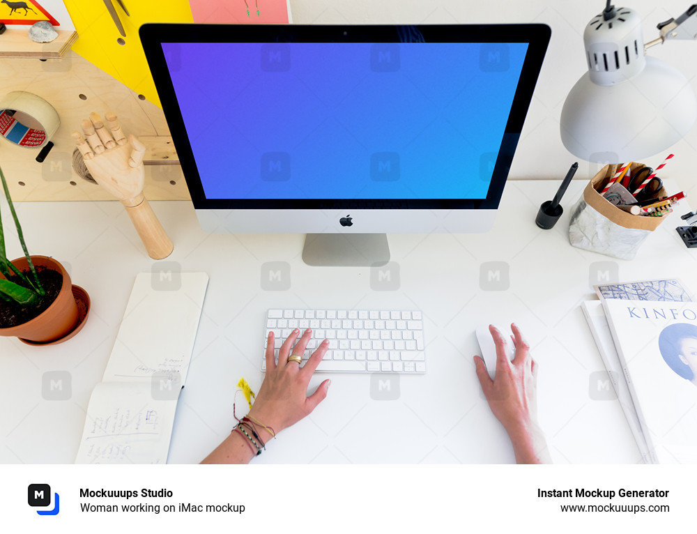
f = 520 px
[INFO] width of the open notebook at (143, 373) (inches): 4.9
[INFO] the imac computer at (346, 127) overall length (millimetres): 537
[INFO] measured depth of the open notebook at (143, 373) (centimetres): 85.0
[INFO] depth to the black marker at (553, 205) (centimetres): 102.0
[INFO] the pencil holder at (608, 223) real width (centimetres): 14.2
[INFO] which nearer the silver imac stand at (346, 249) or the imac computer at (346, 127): imac computer
